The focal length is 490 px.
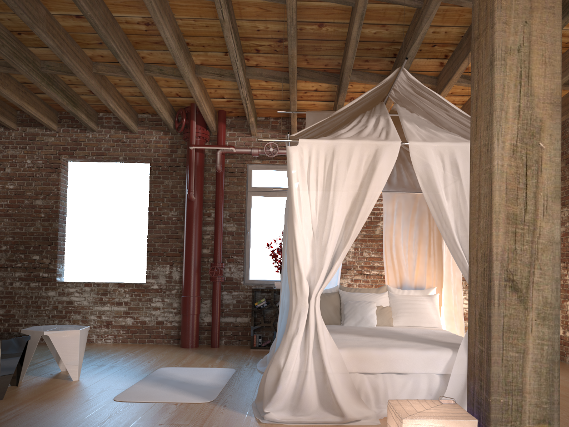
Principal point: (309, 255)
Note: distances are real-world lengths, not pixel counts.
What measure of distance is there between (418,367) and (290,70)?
331 cm

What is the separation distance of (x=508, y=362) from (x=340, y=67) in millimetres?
4515

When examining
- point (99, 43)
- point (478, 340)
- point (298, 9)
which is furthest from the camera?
point (99, 43)

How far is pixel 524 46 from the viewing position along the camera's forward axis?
2047mm

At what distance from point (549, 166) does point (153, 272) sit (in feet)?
20.0

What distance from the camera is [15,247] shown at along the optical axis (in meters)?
7.13

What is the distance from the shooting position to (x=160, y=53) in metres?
5.40

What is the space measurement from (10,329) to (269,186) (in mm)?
4275

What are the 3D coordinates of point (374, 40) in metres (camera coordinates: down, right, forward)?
(-2.22, 0.67, 5.05)

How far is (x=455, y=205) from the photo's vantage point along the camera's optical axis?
377 cm

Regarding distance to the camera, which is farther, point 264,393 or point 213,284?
point 213,284

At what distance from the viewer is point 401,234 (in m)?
5.94

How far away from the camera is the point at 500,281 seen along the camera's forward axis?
2010 millimetres

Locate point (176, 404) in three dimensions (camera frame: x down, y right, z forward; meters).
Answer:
(1.20, -1.06, 3.95)

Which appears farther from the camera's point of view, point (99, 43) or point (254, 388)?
point (99, 43)

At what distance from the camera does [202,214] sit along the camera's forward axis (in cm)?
700

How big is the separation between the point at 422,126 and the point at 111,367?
4088 mm

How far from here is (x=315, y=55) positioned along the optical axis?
17.7 ft

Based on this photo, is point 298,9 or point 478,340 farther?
point 298,9

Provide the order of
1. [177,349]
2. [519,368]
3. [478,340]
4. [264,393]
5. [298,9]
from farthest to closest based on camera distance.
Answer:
[177,349] → [298,9] → [264,393] → [478,340] → [519,368]

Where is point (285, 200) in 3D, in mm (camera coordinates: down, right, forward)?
(-829, -356, 7328)

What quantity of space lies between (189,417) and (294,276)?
129 centimetres

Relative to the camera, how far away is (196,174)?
691cm
